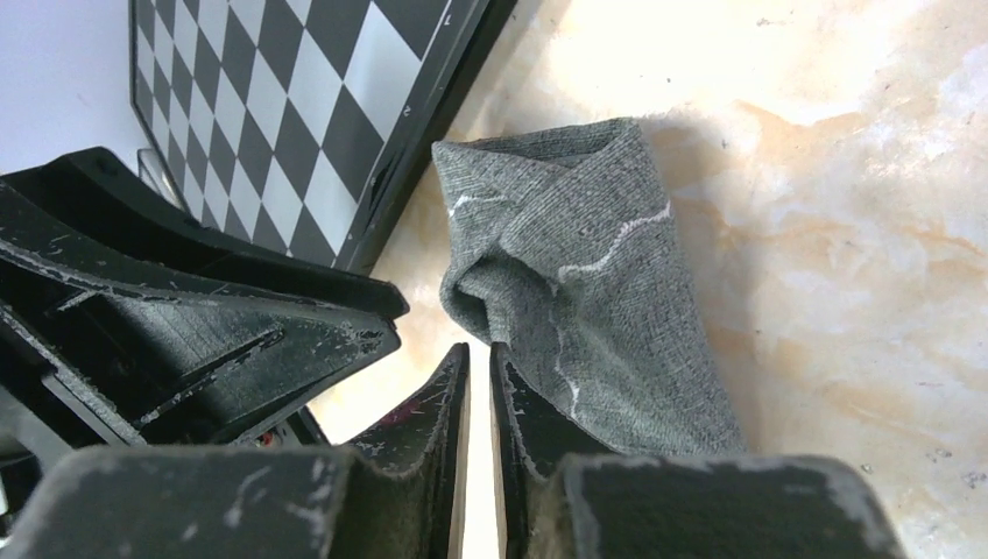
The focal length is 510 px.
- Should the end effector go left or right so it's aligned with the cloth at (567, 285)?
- Hmm, right.
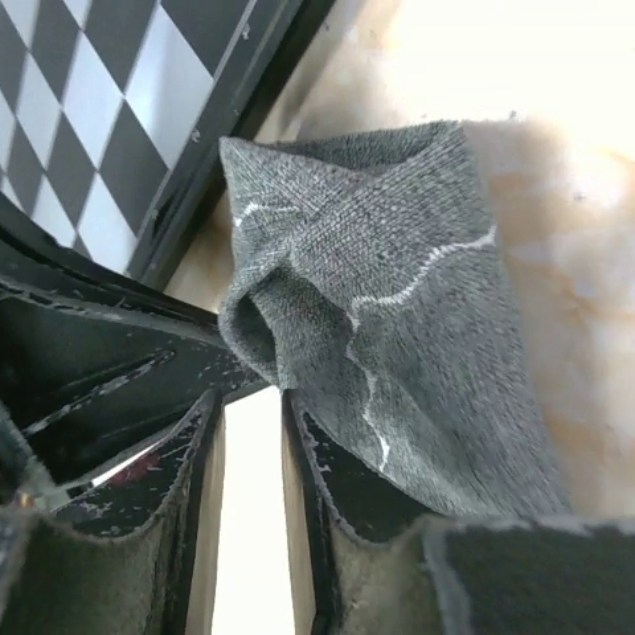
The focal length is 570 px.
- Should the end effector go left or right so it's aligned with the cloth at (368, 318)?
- Hmm, right.
